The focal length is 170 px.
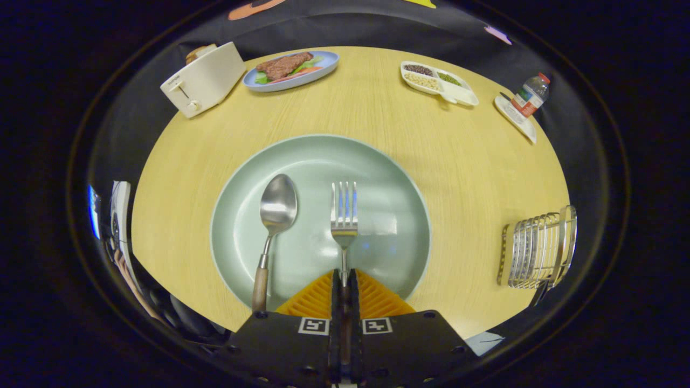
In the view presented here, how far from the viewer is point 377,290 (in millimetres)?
102

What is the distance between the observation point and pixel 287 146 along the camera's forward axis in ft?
0.538

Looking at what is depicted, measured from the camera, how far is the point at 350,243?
14.6 centimetres

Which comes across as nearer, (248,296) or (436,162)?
(248,296)

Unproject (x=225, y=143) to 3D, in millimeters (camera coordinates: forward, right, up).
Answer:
(196, -184, 92)

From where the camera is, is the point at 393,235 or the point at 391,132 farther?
the point at 391,132

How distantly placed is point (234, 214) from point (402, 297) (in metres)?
0.184

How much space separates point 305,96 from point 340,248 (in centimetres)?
26.4

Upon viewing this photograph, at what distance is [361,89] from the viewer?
24.0 centimetres

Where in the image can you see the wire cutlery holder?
(539, 249)

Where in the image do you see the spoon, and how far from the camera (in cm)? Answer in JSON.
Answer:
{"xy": [275, 215], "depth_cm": 15.6}

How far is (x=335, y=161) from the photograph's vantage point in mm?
175

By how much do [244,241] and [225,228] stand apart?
0.026 m

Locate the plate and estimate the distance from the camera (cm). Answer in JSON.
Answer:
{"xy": [399, 183], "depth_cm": 15.6}

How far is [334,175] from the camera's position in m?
0.172

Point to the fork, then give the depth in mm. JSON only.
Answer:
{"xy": [344, 215], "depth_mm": 157}

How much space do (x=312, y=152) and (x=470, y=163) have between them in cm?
20.5

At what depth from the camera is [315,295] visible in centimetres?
9.7

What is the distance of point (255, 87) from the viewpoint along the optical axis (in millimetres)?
211

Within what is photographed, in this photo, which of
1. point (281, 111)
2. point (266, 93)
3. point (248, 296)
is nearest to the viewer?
point (248, 296)

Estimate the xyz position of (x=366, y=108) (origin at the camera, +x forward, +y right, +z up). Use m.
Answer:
(0.220, 0.024, 0.147)
